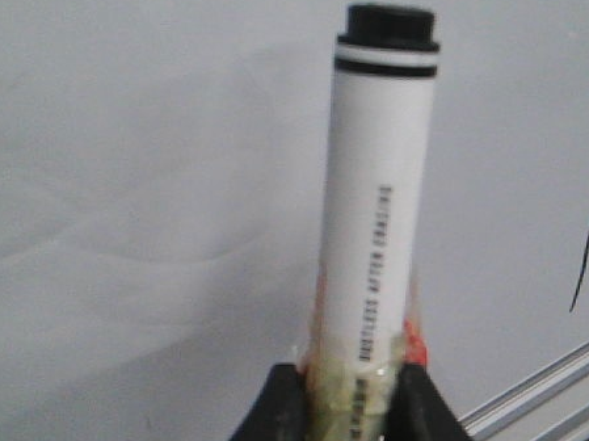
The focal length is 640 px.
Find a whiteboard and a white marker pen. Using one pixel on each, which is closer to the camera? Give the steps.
Whiteboard: pixel (129, 112), depth ~ 11.5 cm
White marker pen: pixel (385, 55), depth ~ 8.7 cm
Depths: 8.7 < 11.5
Closer to the camera: white marker pen
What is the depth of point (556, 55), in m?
0.165
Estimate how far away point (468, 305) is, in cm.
21.6
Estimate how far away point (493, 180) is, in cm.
18.2
